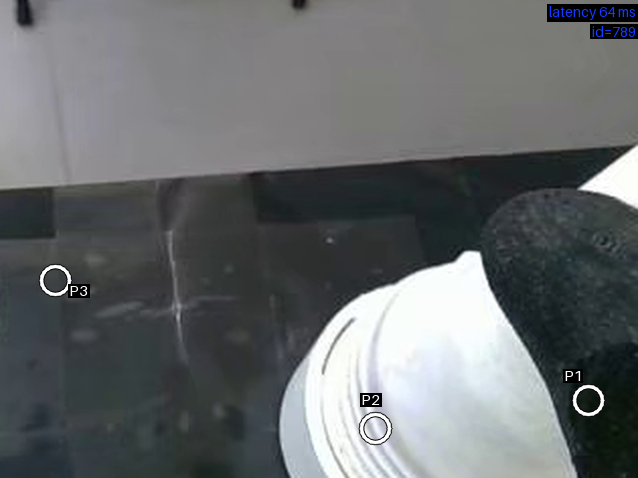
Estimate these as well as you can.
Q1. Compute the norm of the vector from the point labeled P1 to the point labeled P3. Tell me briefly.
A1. Estimated: 249 mm.

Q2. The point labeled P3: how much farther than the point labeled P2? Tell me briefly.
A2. It's 65 mm deeper.

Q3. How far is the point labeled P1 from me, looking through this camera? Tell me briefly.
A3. Its depth is about 86 mm.

